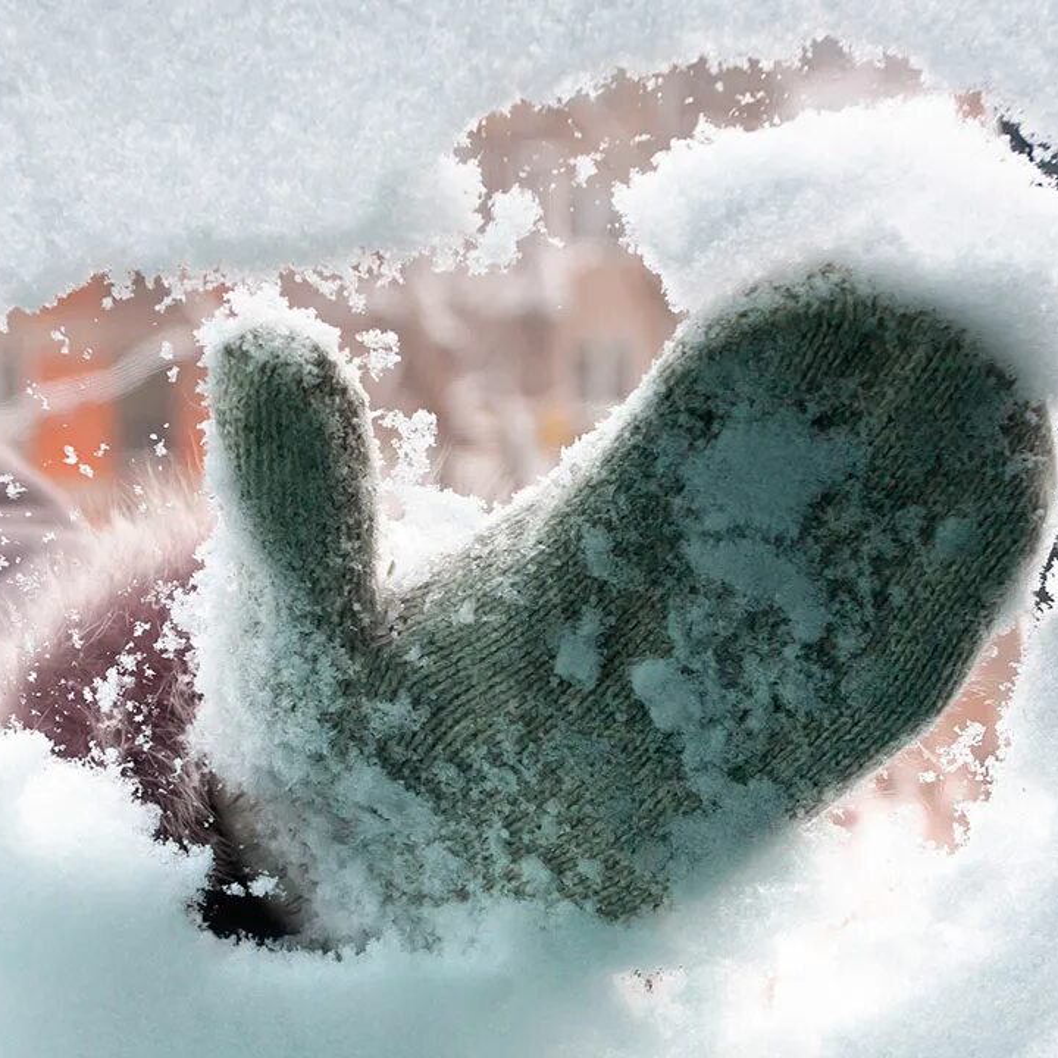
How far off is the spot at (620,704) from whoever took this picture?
The spot at (620,704) sits 30.5 centimetres from the camera.
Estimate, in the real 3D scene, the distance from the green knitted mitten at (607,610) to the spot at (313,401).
The vector from the green knitted mitten at (607,610) to the spot at (313,401) has a length of 8.3 centimetres.
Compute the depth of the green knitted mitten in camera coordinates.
The green knitted mitten is at a depth of 30.0 centimetres.
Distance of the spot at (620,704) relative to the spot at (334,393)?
The 3D distance between the spot at (334,393) and the spot at (620,704) comes to 9.8 centimetres.
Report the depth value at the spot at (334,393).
From the lens, the spot at (334,393) is about 27.7 centimetres away.
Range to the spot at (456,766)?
Looking through the camera, the spot at (456,766) is about 31.2 centimetres away.
